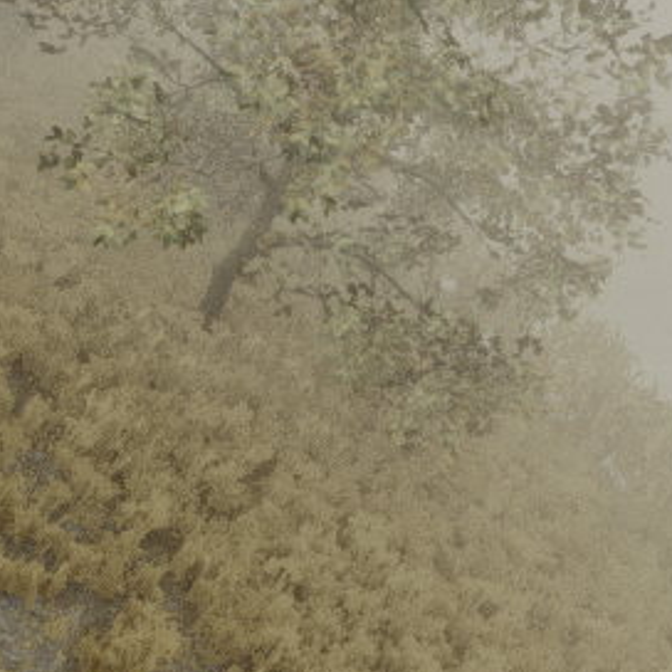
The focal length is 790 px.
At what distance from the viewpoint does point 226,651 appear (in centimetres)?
855

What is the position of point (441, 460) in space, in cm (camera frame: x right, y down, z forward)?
(176, 194, 1269)

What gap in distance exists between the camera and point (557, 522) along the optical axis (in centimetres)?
1298

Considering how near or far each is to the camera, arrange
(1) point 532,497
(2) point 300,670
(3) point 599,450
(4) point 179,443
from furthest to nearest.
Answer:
(3) point 599,450
(1) point 532,497
(4) point 179,443
(2) point 300,670

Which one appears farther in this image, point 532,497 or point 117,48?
point 117,48

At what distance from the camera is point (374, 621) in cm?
965

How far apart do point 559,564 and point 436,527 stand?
2.34 metres

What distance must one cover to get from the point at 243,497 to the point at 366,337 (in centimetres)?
251

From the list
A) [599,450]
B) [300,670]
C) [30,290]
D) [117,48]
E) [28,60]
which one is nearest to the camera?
[300,670]

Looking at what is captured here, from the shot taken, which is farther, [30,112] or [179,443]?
[30,112]

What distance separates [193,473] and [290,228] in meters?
9.18

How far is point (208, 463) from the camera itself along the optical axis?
1074 cm

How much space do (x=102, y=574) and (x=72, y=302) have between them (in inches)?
191

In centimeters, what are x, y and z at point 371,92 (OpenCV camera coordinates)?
(36, -223, 713)

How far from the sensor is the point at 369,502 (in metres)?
11.7

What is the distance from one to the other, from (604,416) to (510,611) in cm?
592

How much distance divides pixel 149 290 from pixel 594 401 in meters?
8.60

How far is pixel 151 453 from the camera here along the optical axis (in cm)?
1046

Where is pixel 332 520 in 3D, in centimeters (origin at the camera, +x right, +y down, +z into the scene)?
(8, 241, 1114)

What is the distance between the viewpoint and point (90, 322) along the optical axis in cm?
1259

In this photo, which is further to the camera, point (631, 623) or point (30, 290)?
point (30, 290)

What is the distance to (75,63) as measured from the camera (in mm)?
23221

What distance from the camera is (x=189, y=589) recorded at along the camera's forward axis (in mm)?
9445
